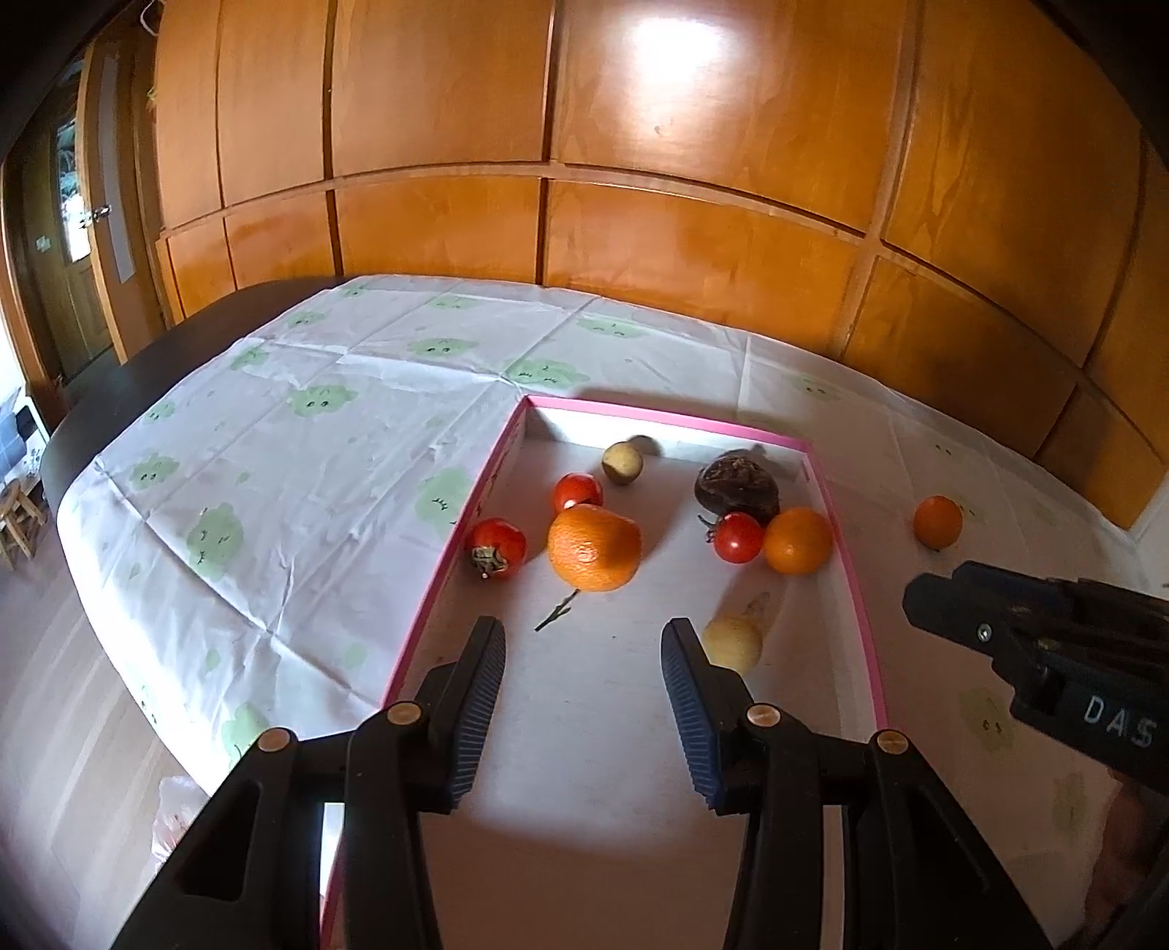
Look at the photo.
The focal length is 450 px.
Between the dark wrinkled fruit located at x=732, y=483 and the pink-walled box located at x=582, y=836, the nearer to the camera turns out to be the pink-walled box.
